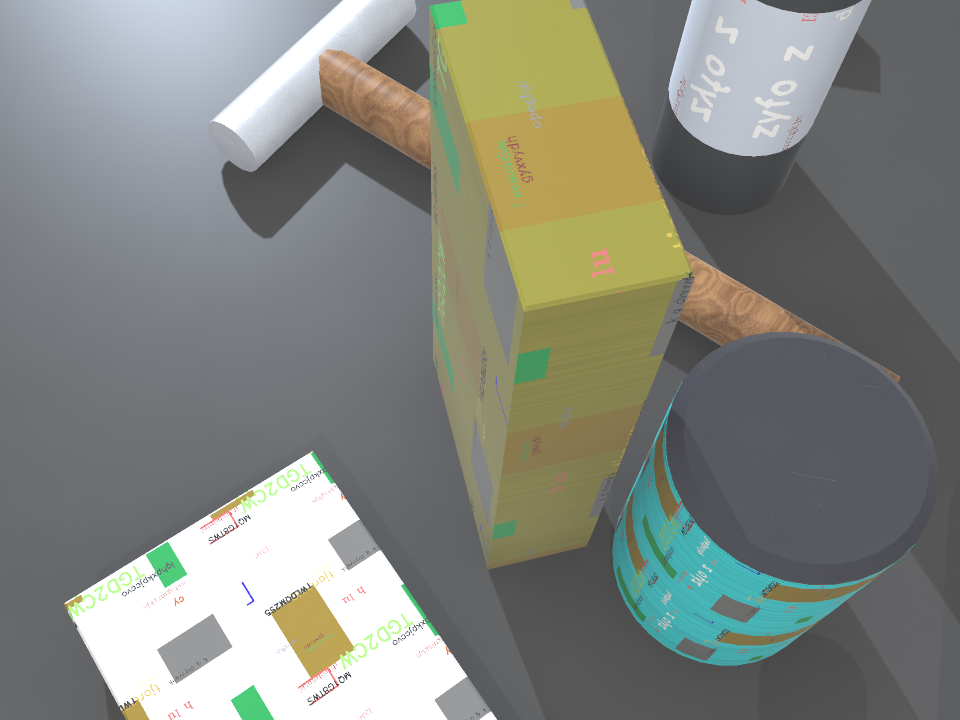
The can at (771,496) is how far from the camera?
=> 0.279 metres
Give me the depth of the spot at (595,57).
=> 0.247 metres
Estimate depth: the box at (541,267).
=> 0.220 metres
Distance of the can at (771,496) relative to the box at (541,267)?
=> 0.103 metres
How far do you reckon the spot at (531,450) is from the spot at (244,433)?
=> 0.154 metres
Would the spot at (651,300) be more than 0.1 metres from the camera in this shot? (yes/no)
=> Yes
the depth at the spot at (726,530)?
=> 0.275 metres
